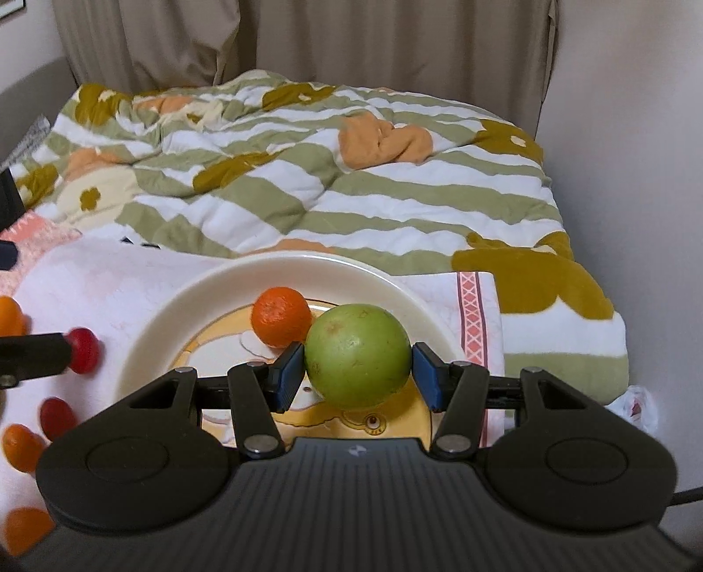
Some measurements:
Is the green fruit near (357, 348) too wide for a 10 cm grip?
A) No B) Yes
A
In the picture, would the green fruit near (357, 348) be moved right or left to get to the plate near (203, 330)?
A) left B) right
A
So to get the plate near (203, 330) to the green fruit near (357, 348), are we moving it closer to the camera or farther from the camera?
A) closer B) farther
A
